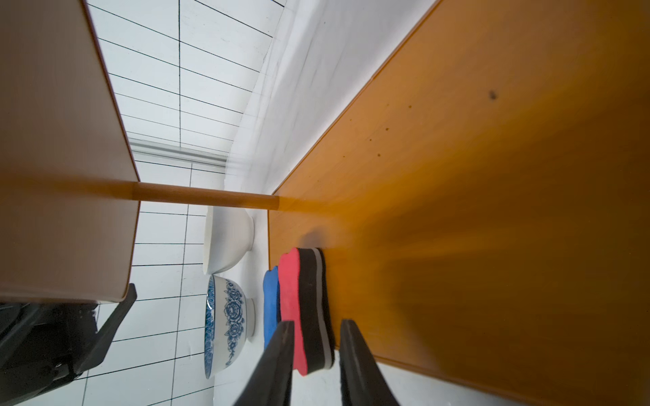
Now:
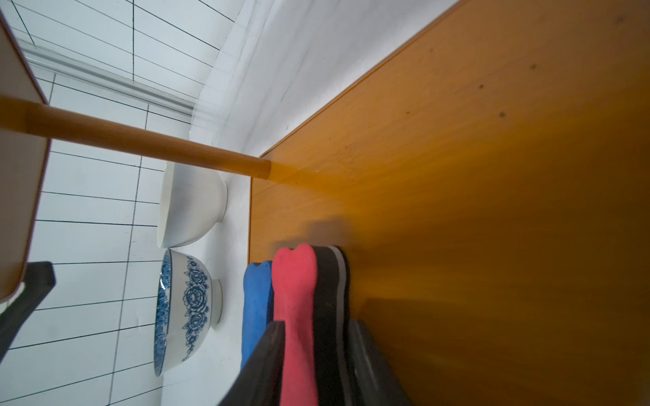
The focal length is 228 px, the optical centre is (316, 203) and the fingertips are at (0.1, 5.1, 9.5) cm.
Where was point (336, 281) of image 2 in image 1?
[315, 269]
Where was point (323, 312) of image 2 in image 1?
[305, 289]
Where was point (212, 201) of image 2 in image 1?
[242, 233]
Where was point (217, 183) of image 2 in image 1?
[246, 219]
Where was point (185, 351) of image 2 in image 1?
[227, 355]
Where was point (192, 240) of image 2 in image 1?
[229, 266]
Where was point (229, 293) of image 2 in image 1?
[259, 306]
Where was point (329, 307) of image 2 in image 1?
[310, 287]
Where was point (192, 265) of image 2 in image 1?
[229, 285]
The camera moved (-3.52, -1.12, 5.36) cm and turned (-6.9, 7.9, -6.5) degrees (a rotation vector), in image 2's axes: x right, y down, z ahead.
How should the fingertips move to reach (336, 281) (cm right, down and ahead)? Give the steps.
Same point in image 1: (315, 269)
Lens distortion: small
With the camera's turn undone = (315, 269) rotated by (6.9, -7.9, 6.5) degrees = (278, 238)
Shift in x = 278 - 336 = -58 px
Pixels from centre = 278 - 316 = -38 px
Depth = (focal length * move right - pixels from centre * move ahead) / shift = (228 * (-3.52) - (-38) * 5.36) / (-58) = (-802.56 - (-203.68)) / (-58) = -598.88 / (-58) = 10.3 cm
Right of the camera ~ 0.9 cm
Down from the camera ~ 3.3 cm
From the fingertips = (right, down, depth) - fingertips = (0.9, 3.3, 10.3) - (0.1, 5.1, 9.5) = (0.8, -1.8, 0.8) cm
Between the fingers? maybe
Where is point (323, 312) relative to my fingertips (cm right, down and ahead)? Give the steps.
Same point in image 1: (305, 289)
Lens distortion: small
With the camera's turn undone = (305, 289) rotated by (6.9, -7.9, 6.5) degrees = (266, 257)
Shift in x = 266 - 323 = -57 px
Pixels from centre = 266 - 316 = -50 px
Depth = (focal length * move right - pixels from centre * move ahead) / shift = (228 * (-3.52) - (-50) * 5.36) / (-57) = (-802.56 - (-268)) / (-57) = -534.56 / (-57) = 9.4 cm
Right of the camera ~ 0.3 cm
Down from the camera ~ 4.2 cm
From the fingertips = (right, down, depth) - fingertips = (0.3, 4.2, 9.4) - (0.1, 5.1, 9.5) = (0.2, -0.9, -0.1) cm
Between the fingers? yes
